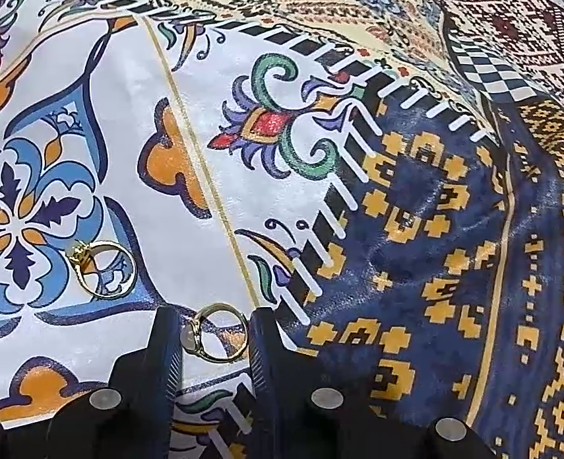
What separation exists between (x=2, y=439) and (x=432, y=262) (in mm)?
125

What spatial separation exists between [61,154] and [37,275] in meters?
0.045

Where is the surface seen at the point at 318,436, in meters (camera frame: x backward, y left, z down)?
(-0.074, -0.009, 0.041)

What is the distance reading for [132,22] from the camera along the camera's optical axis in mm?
137

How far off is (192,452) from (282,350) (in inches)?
1.56

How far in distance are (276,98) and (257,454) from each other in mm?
113

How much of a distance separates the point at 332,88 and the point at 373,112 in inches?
0.67

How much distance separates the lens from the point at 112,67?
131mm

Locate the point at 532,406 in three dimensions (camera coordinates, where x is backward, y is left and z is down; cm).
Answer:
(-8.3, -6.6, 4.4)

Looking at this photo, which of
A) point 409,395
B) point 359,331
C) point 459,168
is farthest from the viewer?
point 459,168

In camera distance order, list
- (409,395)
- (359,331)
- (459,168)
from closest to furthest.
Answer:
(409,395)
(359,331)
(459,168)

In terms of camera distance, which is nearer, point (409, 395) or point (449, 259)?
point (409, 395)

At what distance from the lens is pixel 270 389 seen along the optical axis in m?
0.085

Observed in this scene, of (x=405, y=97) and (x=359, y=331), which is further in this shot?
(x=405, y=97)

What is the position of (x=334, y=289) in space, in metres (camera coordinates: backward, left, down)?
(-0.129, -0.017, 0.019)

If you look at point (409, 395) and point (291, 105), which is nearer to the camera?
point (409, 395)

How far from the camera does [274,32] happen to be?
0.143 metres

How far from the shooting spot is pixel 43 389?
10.1 centimetres

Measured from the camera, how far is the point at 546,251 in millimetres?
109

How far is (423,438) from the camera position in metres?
0.073

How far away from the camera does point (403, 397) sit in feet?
0.308

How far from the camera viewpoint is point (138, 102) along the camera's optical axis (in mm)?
132

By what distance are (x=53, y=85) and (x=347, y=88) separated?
0.364 feet
